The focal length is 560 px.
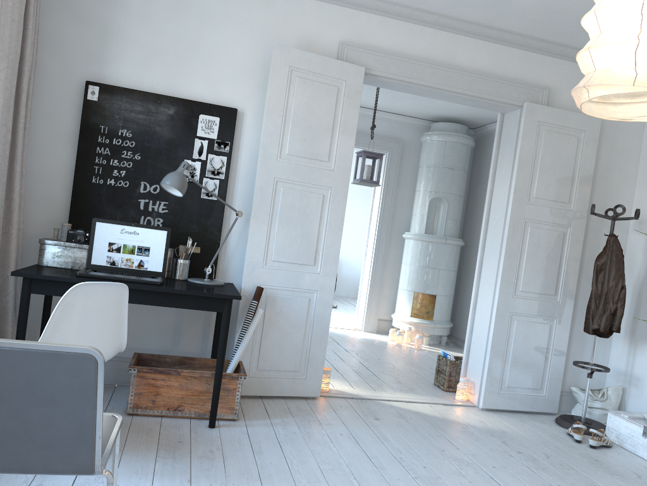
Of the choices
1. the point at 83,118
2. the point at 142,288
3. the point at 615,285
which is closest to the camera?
the point at 142,288

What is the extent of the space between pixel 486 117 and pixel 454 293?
2319 mm

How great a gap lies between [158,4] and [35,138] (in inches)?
45.8

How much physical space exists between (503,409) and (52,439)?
367 cm

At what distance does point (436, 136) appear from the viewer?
22.4 ft

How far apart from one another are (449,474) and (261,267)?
1698mm

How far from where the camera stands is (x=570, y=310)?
438 centimetres

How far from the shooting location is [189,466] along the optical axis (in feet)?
8.56

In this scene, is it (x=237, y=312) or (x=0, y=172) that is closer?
(x=0, y=172)

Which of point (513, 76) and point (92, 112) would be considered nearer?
point (92, 112)

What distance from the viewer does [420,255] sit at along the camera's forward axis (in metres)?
6.84

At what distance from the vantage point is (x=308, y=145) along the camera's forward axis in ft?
12.4

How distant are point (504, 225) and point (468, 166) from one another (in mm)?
2848

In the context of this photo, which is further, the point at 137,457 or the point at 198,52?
the point at 198,52

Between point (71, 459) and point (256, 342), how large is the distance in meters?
2.32

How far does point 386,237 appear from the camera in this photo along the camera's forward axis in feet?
23.7

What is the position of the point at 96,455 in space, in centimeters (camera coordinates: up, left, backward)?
(-53, 59, -147)

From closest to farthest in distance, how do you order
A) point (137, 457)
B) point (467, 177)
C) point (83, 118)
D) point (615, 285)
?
point (137, 457)
point (83, 118)
point (615, 285)
point (467, 177)

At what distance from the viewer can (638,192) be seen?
4512 mm

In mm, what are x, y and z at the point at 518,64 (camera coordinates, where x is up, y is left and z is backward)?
(1430, -1476, -4243)

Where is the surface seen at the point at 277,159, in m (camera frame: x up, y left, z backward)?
(0.62, 0.31, -3.70)

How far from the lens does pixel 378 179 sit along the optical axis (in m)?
5.46

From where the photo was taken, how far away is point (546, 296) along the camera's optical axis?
4332 millimetres
